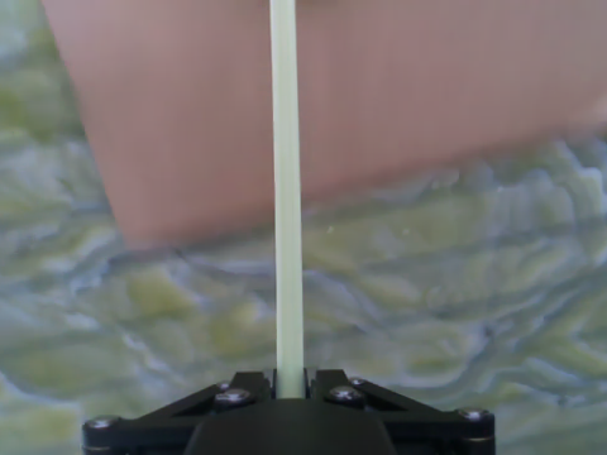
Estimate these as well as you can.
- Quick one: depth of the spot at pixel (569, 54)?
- 12.9 inches
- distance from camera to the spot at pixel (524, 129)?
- 13.3 inches
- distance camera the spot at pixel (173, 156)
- 13.7 inches
